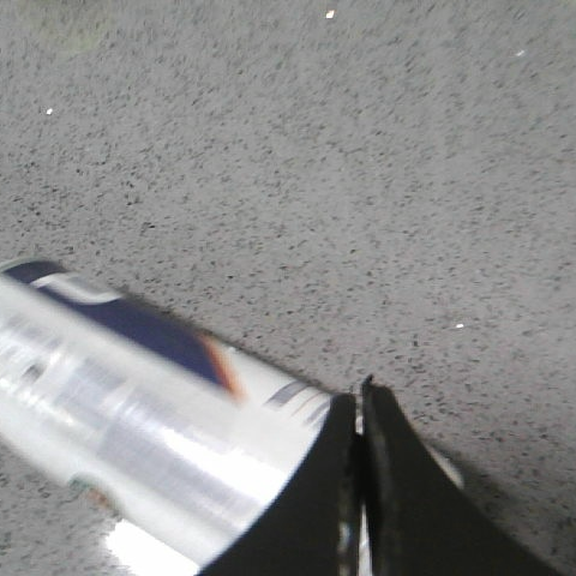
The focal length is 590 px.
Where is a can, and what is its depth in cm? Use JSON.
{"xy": [123, 401], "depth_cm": 22.0}
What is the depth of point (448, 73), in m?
0.361
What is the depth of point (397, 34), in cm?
38.0
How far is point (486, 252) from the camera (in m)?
0.306
